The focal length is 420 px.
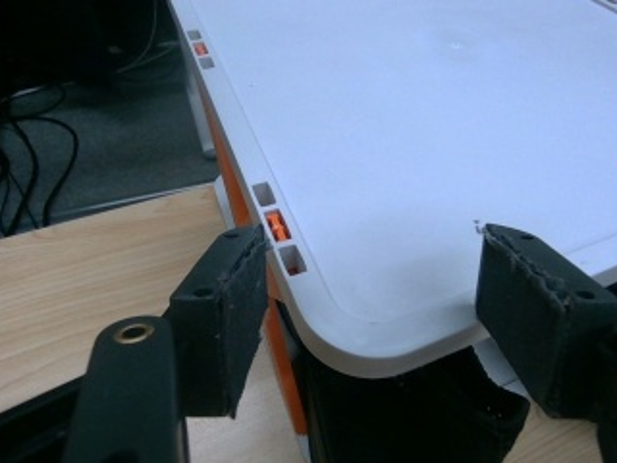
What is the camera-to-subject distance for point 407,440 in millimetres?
174

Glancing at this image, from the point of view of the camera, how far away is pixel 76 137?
145.8cm

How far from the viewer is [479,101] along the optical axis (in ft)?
0.54

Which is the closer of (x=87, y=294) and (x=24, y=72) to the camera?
(x=87, y=294)

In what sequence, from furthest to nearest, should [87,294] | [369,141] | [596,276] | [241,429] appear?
[87,294] > [241,429] > [369,141] > [596,276]

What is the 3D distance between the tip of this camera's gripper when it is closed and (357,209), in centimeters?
2.0

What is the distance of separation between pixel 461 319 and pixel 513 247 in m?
0.03

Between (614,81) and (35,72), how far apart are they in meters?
1.98

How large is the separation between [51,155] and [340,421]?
1515 millimetres

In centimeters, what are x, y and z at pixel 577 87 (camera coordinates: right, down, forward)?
(11.6, -6.2, 17.2)

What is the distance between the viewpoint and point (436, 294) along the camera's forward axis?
0.11 m

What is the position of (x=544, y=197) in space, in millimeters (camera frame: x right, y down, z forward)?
(77, -11, 130)

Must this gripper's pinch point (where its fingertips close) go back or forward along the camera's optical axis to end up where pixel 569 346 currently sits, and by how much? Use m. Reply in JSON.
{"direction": "back", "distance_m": 0.050}

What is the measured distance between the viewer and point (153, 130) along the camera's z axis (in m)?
1.48

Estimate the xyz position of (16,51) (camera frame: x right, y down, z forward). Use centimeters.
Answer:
(-106.9, -66.2, 159.2)

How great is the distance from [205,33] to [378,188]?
12.0 centimetres

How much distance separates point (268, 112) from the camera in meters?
0.16

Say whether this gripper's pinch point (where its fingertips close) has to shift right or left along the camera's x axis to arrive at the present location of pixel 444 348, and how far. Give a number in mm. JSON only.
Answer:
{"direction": "right", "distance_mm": 17}

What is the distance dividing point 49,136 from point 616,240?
5.554 ft

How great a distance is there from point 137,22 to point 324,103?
180.8 cm

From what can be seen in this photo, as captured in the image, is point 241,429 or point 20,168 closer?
point 241,429

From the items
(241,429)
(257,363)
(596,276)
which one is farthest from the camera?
(257,363)

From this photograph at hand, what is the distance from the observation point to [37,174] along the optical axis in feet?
4.40

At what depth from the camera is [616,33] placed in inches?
8.00

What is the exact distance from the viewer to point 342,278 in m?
0.11

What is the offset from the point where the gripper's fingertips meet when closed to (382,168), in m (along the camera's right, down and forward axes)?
(0.008, -0.027, 0.028)

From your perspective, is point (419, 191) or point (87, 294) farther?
point (87, 294)
